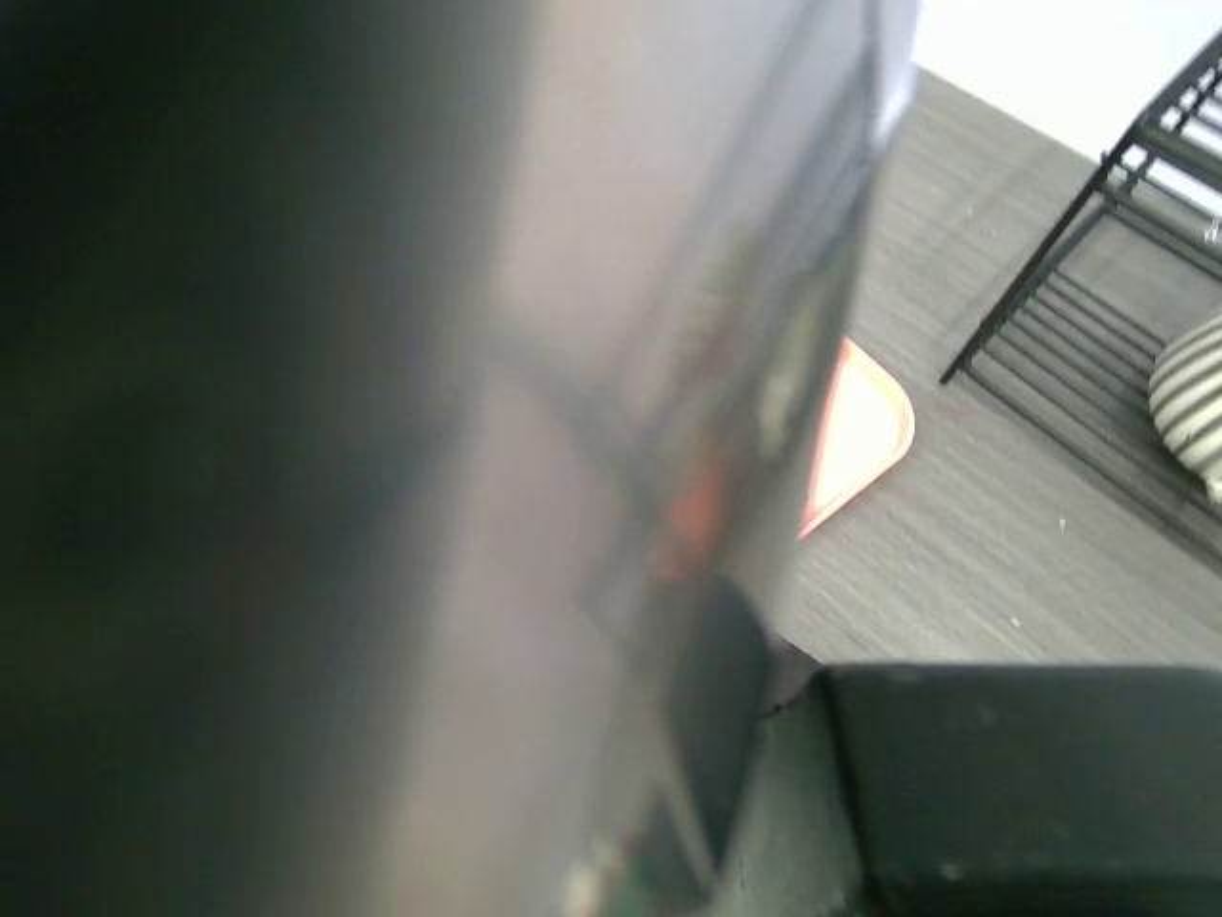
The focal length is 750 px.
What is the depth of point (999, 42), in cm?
52.7
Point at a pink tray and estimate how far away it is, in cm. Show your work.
Pixel: (871, 421)
Opposite edges: (822, 438), (901, 458)
Size in the image = sqrt((901 - 822)^2 + (458 - 438)^2) = 81 px
Physical size: about 4.3 cm
Depth = focal length * physical size / size in the image = 750 * 4.3 / 81 = 39.8 cm
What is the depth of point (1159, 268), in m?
0.459
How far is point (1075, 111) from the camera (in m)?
0.519
